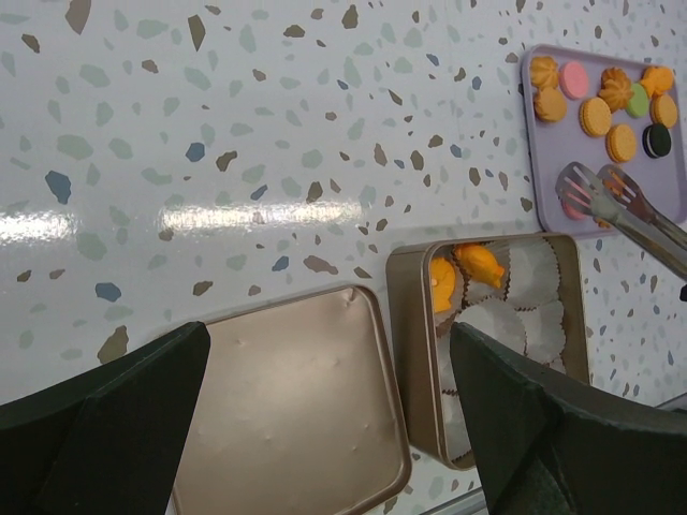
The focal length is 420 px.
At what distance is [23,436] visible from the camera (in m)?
0.063

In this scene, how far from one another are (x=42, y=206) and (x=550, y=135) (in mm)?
485

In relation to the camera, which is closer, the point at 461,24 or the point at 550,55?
the point at 461,24

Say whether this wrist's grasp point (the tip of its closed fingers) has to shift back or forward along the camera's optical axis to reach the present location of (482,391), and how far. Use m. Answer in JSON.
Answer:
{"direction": "back", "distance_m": 0.035}

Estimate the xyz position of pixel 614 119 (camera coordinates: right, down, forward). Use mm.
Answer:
(337, -180, 528)

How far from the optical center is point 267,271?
32.2cm

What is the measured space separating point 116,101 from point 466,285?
30.9cm

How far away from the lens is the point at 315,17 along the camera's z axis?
1.150 ft

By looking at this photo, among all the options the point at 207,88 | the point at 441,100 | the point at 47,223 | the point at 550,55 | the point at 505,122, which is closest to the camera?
the point at 47,223

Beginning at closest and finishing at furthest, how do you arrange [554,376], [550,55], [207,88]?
[554,376], [207,88], [550,55]

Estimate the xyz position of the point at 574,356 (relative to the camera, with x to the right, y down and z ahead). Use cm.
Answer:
(22.4, 9.5, 41.3)

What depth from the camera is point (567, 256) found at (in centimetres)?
40.8

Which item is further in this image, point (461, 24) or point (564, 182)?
point (564, 182)

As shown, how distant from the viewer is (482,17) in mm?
439

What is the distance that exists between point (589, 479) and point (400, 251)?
0.984 ft

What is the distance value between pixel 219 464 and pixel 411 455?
169 millimetres

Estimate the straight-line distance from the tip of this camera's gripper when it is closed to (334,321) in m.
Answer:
0.196

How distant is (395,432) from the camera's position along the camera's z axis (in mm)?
365

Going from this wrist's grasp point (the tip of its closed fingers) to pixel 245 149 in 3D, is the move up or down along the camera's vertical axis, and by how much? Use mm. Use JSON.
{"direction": "up", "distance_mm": 109}

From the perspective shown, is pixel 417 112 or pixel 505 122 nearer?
pixel 417 112

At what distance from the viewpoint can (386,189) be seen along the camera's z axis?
0.375 meters

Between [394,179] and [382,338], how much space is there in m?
0.142

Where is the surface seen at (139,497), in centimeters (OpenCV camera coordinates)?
(-5.0, 5.6, 9.7)

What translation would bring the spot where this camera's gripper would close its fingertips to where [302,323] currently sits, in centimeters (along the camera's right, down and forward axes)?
(-3.0, 2.5, 18.3)

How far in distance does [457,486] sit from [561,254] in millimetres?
246

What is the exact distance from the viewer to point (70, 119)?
0.880 ft

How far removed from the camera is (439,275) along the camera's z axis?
371 mm
